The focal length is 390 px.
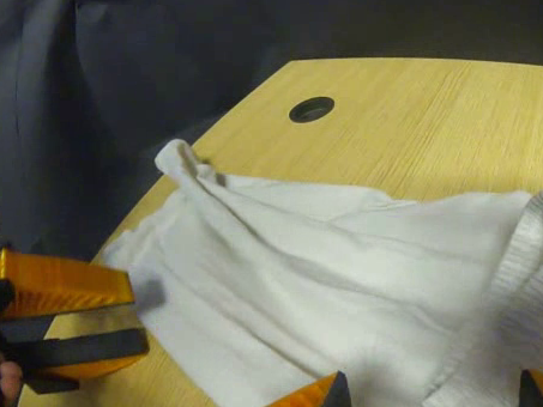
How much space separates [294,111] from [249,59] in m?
0.226

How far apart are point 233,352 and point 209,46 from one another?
0.599 meters

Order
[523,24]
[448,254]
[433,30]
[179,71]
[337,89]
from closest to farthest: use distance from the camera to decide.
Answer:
[448,254], [523,24], [433,30], [337,89], [179,71]

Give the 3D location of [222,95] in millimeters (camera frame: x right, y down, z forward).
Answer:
(-113, -242, 757)

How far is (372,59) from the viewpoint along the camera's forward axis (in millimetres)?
529

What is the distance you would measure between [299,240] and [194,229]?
0.118 metres

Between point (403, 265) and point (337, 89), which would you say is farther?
point (337, 89)

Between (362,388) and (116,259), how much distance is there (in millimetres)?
300

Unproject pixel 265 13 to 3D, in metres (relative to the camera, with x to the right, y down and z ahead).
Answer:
(-0.035, -0.314, 0.516)

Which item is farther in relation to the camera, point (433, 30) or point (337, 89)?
point (337, 89)

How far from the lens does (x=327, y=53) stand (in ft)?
1.720

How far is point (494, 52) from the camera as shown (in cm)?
36.5

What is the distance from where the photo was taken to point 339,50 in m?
0.509

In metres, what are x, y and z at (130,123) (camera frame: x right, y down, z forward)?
(-0.346, -0.201, 0.845)

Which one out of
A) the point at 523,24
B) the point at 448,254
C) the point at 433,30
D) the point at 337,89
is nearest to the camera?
the point at 448,254

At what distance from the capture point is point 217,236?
343 millimetres

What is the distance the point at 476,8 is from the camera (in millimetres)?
330

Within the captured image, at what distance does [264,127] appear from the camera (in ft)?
1.559

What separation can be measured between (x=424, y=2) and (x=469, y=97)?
141mm

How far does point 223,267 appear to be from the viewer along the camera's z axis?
1.029ft

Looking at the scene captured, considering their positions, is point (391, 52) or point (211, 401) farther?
point (391, 52)

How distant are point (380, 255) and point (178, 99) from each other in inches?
26.58

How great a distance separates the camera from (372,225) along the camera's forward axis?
0.271 meters
